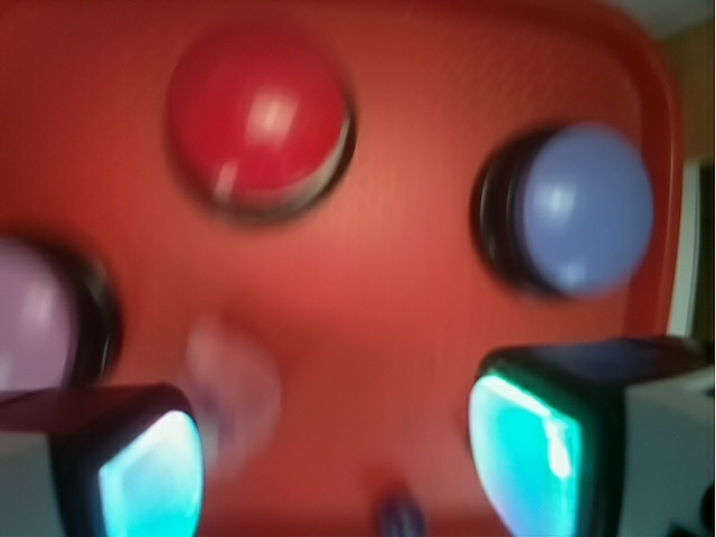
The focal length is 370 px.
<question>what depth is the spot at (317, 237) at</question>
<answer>Looking through the camera, the spot at (317, 237) is about 0.179 m away.</answer>
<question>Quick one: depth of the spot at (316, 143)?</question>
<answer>Looking through the camera, the spot at (316, 143) is about 0.143 m away.</answer>
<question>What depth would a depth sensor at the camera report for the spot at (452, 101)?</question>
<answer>The camera depth at the spot at (452, 101) is 0.180 m.</answer>
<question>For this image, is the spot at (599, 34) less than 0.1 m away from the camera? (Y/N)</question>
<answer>N.</answer>
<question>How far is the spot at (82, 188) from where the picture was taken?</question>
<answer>Measured from the camera, the spot at (82, 188) is 0.168 m away.</answer>
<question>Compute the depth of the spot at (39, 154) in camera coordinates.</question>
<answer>The camera sees the spot at (39, 154) at a depth of 0.165 m.</answer>
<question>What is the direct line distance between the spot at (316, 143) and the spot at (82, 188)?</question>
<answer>Between the spot at (316, 143) and the spot at (82, 188), the distance is 0.116 m.</answer>
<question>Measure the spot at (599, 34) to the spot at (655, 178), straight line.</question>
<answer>The spot at (655, 178) lies at a distance from the spot at (599, 34) of about 0.084 m.</answer>
